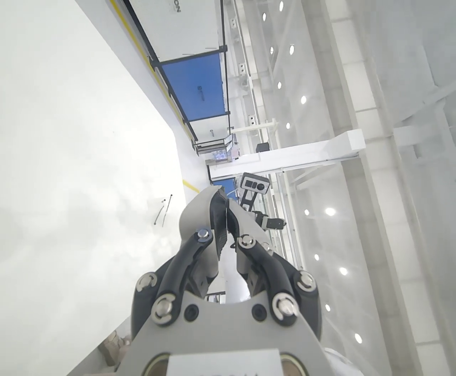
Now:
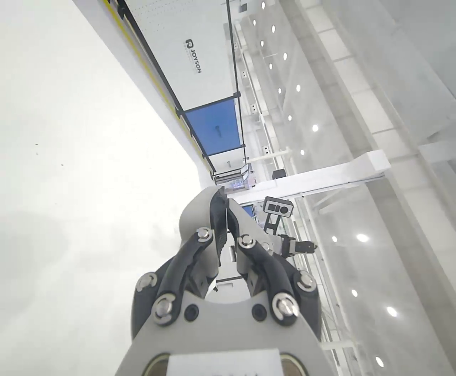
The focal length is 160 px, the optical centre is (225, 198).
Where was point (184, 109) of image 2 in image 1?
[160, 60]
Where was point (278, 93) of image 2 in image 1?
[269, 53]
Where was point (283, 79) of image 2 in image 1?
[276, 35]
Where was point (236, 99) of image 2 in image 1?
[221, 54]
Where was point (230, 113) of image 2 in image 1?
[214, 71]
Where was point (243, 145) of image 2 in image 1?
[227, 112]
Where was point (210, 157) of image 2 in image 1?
[191, 123]
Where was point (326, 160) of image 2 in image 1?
[308, 135]
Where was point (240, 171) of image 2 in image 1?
[223, 141]
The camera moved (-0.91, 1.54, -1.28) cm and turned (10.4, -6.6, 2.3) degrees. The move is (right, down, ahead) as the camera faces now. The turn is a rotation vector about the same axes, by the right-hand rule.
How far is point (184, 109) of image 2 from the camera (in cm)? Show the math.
In image 1: (160, 60)
Lens distortion: small
Corrected for the turn = (160, 60) rotated by (-10.4, 6.6, -2.3) degrees = (183, 110)
Parallax in x = 183 - 184 = -1 px, too small to triangulate
Depth by eye ≈ 239.0 cm
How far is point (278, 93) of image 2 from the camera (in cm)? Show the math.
In image 1: (269, 53)
Lens distortion: small
Corrected for the turn = (269, 53) rotated by (-10.4, 6.6, -2.3) degrees = (277, 93)
Parallax in x = 277 - 278 = -1 px, too small to triangulate
Depth by eye ≈ 526.2 cm
